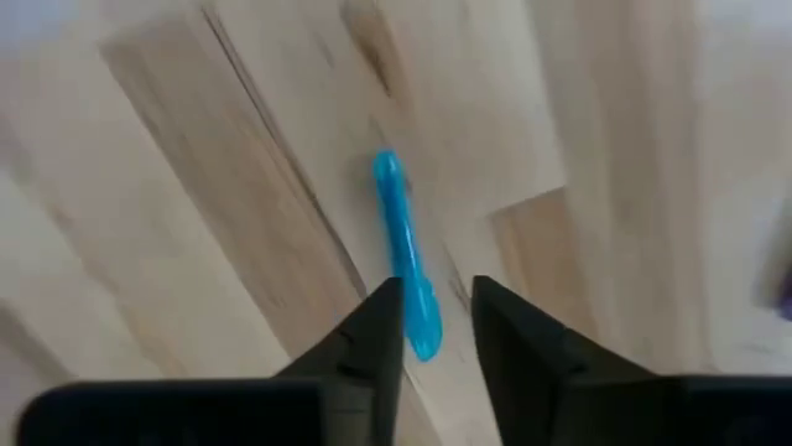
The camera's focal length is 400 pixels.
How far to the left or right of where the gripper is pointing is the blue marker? 1 centimetre to the left.
